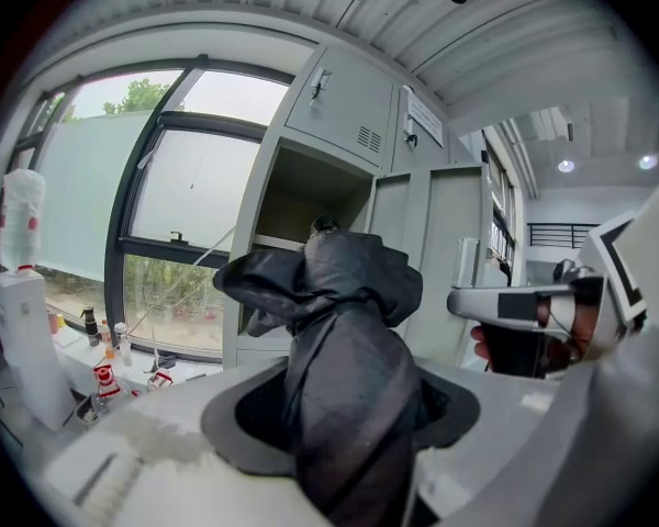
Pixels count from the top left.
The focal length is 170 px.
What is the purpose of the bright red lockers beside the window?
The lockers beside the window are grey rather than bright red, and their purpose is not evident from the photo.

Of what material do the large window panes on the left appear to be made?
The large window panes appear to be made of glass.

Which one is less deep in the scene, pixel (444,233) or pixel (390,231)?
Pixel (444,233).

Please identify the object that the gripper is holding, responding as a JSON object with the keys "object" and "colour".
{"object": "folded umbrella", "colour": "black"}

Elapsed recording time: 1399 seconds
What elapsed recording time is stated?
The stated elapsed recording time is 1399 seconds.

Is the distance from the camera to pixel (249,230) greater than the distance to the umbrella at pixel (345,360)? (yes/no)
Yes.

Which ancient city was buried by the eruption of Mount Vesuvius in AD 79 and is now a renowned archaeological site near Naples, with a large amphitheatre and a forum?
The city was Pompeii.

